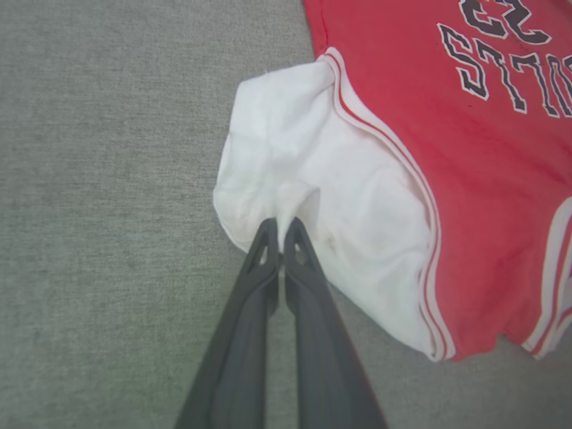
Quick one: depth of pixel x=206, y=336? ~12.1 cm
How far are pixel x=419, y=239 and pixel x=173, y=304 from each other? ~11.2 cm
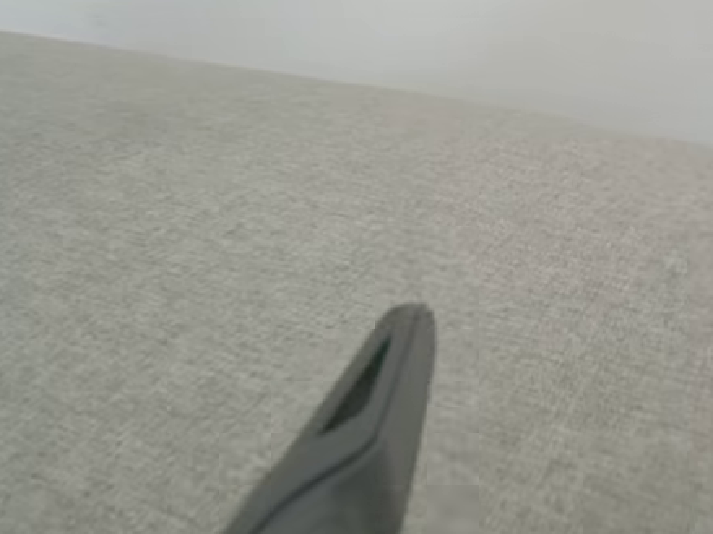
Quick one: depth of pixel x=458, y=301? ~19.9 cm
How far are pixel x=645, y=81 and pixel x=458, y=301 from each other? ~34.6 cm
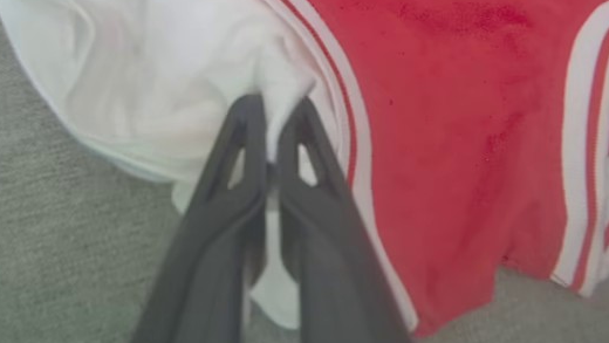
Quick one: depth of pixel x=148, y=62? ~13.8 cm
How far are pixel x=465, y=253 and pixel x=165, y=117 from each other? ~8.8 cm
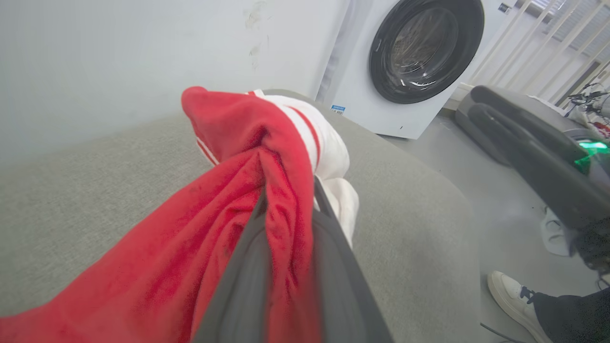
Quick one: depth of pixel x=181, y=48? ~46.2 cm
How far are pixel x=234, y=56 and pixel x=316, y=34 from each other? ~33.0 cm
